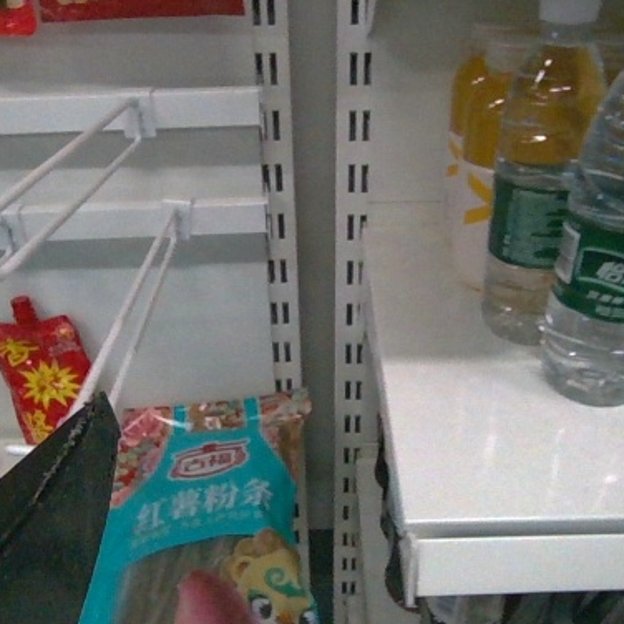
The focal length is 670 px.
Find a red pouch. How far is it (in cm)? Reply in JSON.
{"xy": [40, 357], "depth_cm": 66.6}
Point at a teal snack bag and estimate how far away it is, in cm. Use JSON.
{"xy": [199, 578], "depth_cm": 52.1}
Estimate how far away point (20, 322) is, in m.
0.649
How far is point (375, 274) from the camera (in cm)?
54.7
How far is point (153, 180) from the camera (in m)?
0.589
